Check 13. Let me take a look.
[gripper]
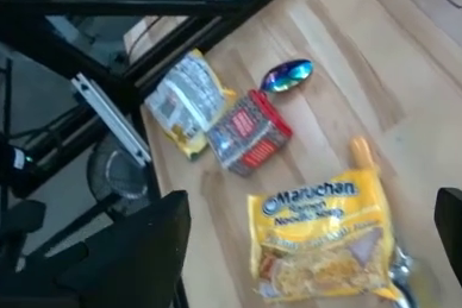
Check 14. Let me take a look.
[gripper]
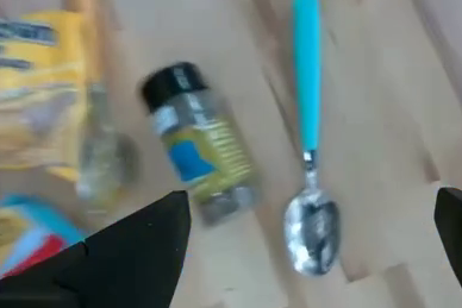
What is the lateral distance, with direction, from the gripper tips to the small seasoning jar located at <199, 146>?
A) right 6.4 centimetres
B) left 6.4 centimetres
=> B) left 6.4 centimetres
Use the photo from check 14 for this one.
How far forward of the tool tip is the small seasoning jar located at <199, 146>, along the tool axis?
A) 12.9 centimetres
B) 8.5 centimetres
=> A) 12.9 centimetres
